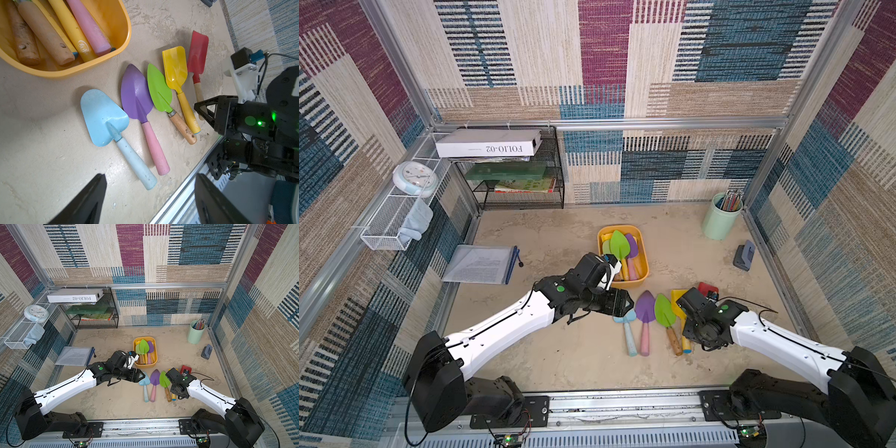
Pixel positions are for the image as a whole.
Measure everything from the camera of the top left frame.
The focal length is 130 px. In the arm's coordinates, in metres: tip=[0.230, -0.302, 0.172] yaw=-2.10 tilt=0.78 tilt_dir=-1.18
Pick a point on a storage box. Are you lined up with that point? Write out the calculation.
Storage box: pixel (127, 36)
Where the gripper would land, going straight down: (107, 148)
Gap right in the picture ≈ 0.009 m
Gap up in the picture ≈ 0.164 m
Picture right, in the arm's axes = (cos(yaw), sin(yaw)) = (cos(-2.10), sin(-2.10)) = (-0.505, -0.863)
Picture up, in the arm's axes = (-sin(yaw), cos(yaw)) = (0.863, -0.505)
Move = gap right × picture right + gap up × picture up = 0.009 × (-0.505, -0.863) + 0.164 × (0.863, -0.505) = (0.137, -0.091) m
Target = tip + move = (0.230, -0.302) + (0.137, -0.091) = (0.367, -0.393) m
Distance to move = √(0.137² + (-0.091)²) = 0.164 m
Lined up (within 0.02 m)? 0.164 ≥ 0.02, so no
